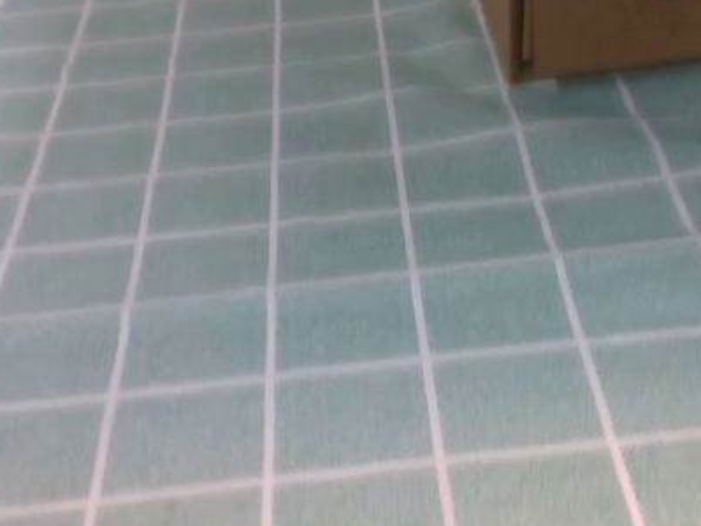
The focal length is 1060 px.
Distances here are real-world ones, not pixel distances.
the spot at column 501, row 160 distance from the spot at column 4, row 4 ... 28.9 centimeters.
the spot at column 462, row 419 distance from lens ... 29.9 centimeters.
Euclidean distance the spot at column 371, row 375 to the spot at column 605, row 250 ... 9.4 centimeters.
more distant: the spot at column 4, row 4 or the spot at column 32, row 238 ... The spot at column 4, row 4.
the spot at column 371, row 375 depth from viewpoint ... 31.6 centimeters.
the spot at column 501, row 160 camera depth ... 39.7 centimeters.
measured distance the spot at column 462, row 419 to the spot at column 120, row 23 ... 30.4 centimeters.
